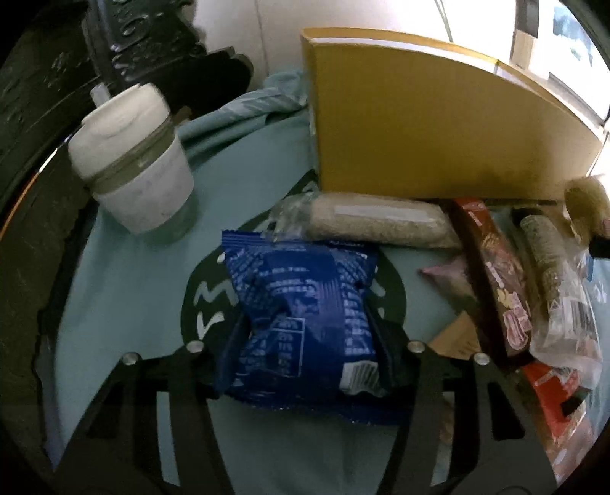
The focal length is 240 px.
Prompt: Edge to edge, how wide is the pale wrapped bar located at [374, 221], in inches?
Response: 1.2 in.

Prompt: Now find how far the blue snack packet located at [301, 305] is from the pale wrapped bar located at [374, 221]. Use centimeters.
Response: 7.7 cm.

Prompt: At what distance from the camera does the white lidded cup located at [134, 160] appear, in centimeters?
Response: 10.9 cm.

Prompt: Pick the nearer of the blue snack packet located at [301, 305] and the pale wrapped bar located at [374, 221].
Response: The blue snack packet.

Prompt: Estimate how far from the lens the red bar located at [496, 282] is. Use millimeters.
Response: 94 mm.

